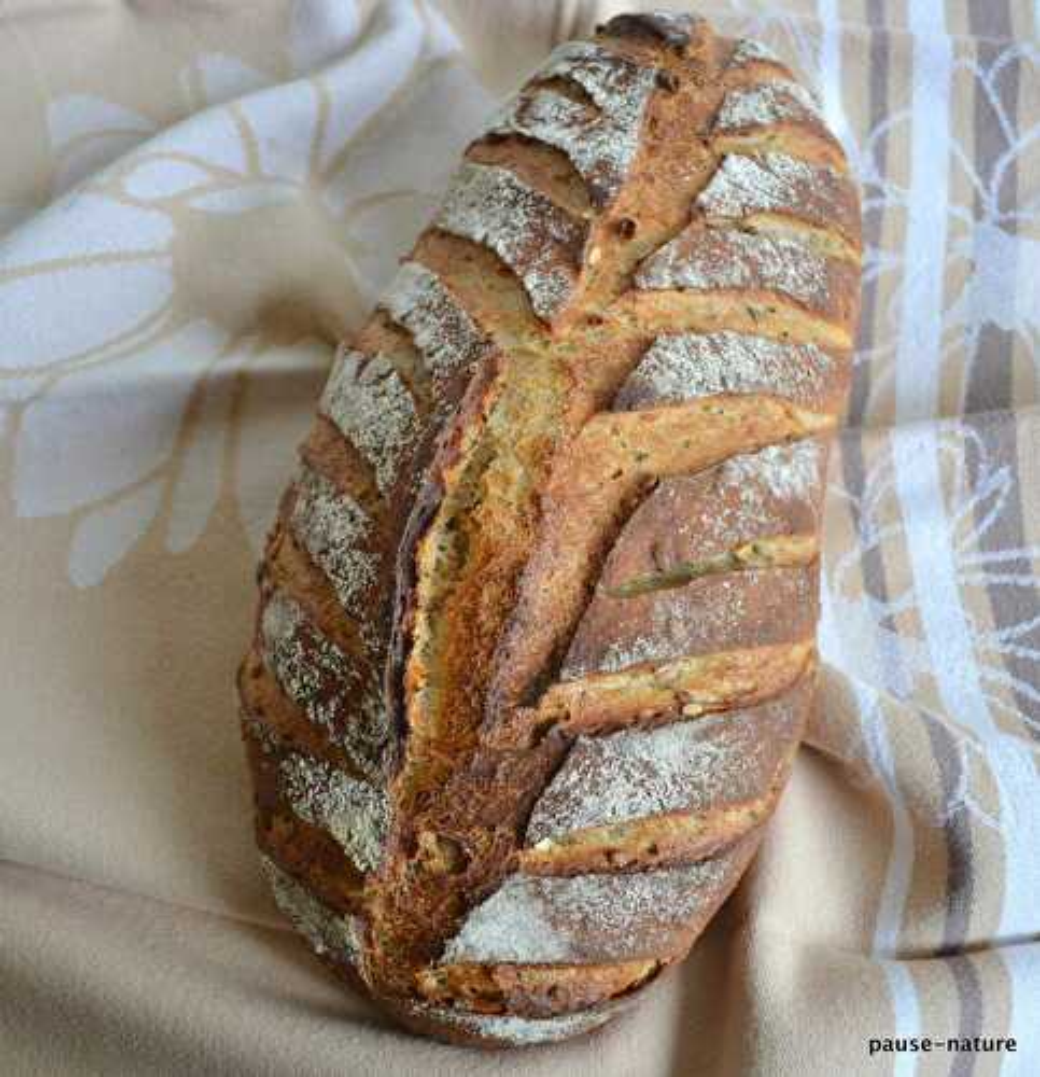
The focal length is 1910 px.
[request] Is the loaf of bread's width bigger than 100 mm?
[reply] yes
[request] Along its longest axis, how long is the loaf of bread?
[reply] 270 mm
